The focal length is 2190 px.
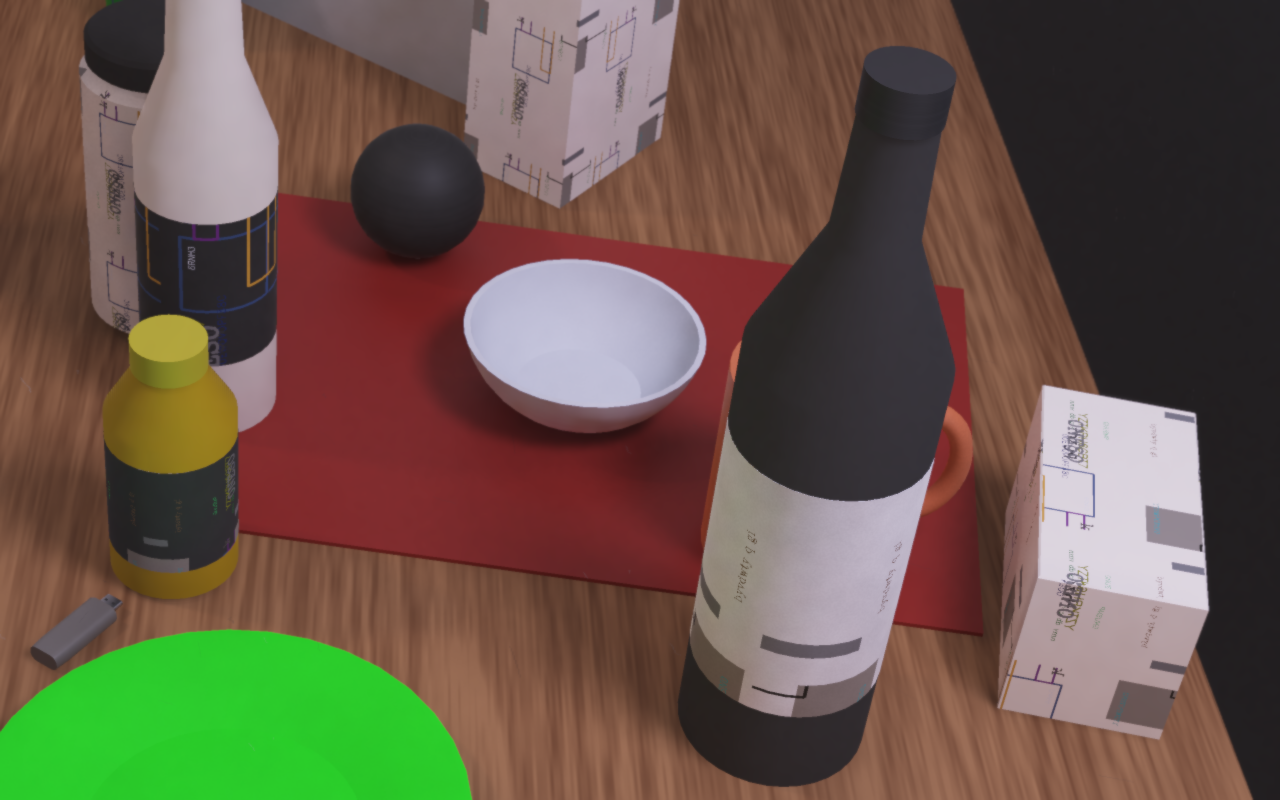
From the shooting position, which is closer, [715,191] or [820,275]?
[820,275]

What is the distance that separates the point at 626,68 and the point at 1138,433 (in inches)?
14.15

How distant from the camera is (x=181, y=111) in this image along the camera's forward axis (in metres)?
0.882

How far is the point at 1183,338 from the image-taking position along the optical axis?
1588 millimetres

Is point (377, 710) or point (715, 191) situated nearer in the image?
point (377, 710)

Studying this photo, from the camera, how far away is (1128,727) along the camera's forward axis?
89.7cm

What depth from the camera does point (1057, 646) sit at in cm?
87.6

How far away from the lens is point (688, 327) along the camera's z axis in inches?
40.37

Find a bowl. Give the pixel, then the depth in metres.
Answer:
[583,343], 1.051 metres

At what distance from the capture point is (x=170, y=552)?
0.880 m

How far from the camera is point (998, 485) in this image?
1.016m

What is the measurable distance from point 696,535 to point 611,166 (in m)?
0.291

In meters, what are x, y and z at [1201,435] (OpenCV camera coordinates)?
(0.398, 0.025, 1.548)

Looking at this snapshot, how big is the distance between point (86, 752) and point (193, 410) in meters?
0.136

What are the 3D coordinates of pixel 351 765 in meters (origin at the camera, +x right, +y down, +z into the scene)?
(-0.110, 0.139, 0.833)

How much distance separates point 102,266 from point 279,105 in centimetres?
22.7

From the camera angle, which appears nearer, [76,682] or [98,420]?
[76,682]

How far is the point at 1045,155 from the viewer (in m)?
1.927

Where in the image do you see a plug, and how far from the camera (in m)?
(76,631), 0.868 m
